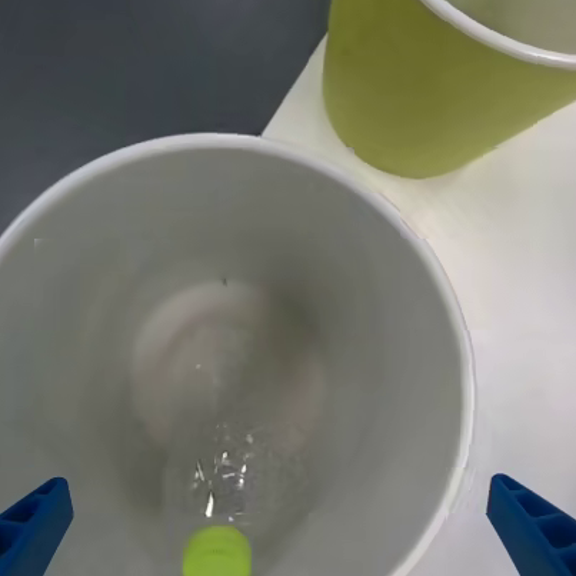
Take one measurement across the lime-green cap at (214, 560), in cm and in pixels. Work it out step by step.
Real size ~ 3.1 cm
Endpoints: (183, 560), (250, 560)
Size in the image = 250 - 183 = 67 px
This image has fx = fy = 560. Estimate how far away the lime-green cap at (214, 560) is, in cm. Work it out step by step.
Depth = focal length * real size / size in the image = 560 * 3.1 / 67 = 25.9 cm
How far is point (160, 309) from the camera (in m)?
0.443
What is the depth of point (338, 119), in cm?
44.5
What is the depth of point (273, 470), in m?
0.440
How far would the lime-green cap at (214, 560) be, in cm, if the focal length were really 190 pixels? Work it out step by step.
Depth = focal length * real size / size in the image = 190 * 3.1 / 67 = 8.8 cm
